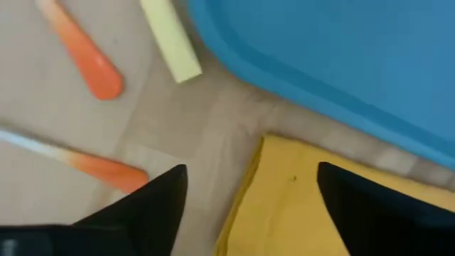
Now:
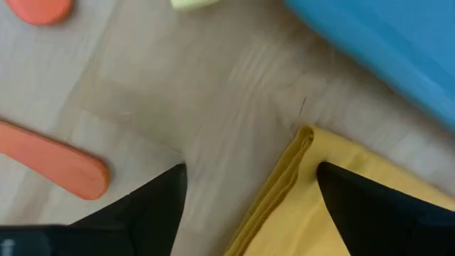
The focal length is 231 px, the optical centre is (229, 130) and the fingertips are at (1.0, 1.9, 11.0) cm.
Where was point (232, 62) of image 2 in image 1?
[212, 105]
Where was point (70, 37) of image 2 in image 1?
[121, 103]
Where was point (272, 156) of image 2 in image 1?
[246, 155]
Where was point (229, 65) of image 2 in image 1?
[211, 107]
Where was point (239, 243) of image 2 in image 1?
[231, 216]
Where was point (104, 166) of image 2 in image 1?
[142, 172]
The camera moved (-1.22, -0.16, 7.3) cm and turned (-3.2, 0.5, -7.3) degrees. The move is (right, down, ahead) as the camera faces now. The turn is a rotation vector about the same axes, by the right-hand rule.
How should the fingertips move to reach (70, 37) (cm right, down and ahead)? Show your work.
Match in image 1: (121, 103)
Lens distortion: small
With the camera's turn undone = (121, 103) rotated by (3.2, -0.5, 7.3) degrees = (123, 76)
Disparity in x = 123 - 70 = 53 px
Pixels from centre = 123 - 229 = -106 px
Depth = (focal length · move right - pixels from centre · move ahead) / disparity = (231 · (-1.22) - (-106) · 7.3) / 53 = (-281.82 - (-773.8)) / 53 = 491.98 / 53 = 9.3 cm
Right of the camera = (x - centre x) · depth / focal length = (70 - 229) · 9.3 / 231 = -6.4 cm
Down from the camera = (y - centre y) · depth / focal length = (37 - 130) · 9.3 / 231 = -3.7 cm
Offset = (right, down, depth) - fingertips = (-6.4, -3.7, 9.3) - (1.0, 1.9, 11.0) = (-7.4, -5.6, -1.7) cm
Would closing now pinch that exact spot? no
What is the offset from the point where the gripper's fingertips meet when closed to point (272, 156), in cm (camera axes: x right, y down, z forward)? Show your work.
Match in image 1: (246, 155)
Lens distortion: small
With the camera's turn undone = (246, 155) rotated by (3.2, -0.5, 7.3) degrees = (241, 144)
Disparity in x = 241 - 272 = -31 px
Pixels from centre = 241 - 229 = 12 px
Depth = (focal length · move right - pixels from centre · move ahead) / disparity = (231 · (-1.22) - 12 · 7.3) / (-31) = (-281.82 - 87.6) / (-31) = -369.42 / (-31) = 11.9 cm
Right of the camera = (x - centre x) · depth / focal length = (272 - 229) · 11.9 / 231 = 2.2 cm
Down from the camera = (y - centre y) · depth / focal length = (156 - 130) · 11.9 / 231 = 1.3 cm
Offset = (right, down, depth) - fingertips = (2.2, 1.3, 11.9) - (1.0, 1.9, 11.0) = (1.2, -0.6, 0.9) cm
Would closing now pinch that exact spot? maybe
